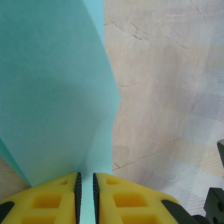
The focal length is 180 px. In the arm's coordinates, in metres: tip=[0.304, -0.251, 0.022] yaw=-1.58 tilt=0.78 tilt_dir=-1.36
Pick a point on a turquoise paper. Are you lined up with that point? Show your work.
Turquoise paper: at (31, 93)
Where the gripper would land, going straight down: (80, 178)
Error right in the picture ≈ -0.023 m
Error up in the picture ≈ 0.048 m
Picture right, in the arm's axes = (cos(yaw), sin(yaw)) = (cos(-1.58), sin(-1.58)) = (-0.009, -1.000)
Picture up, in the arm's axes = (-sin(yaw), cos(yaw)) = (1.000, -0.009)
Move = error right * picture right + error up * picture up = -0.023 * (-0.009, -1.000) + 0.048 * (1.000, -0.009) = (0.048, 0.023) m
New position = tip + move = (0.304, -0.251) + (0.048, 0.023) = (0.352, -0.228) m
Distance to move = sqrt(0.048^2 + 0.023^2) = 0.053 m
Lined up (within 0.02 m)? 0.053 >= 0.02, so no
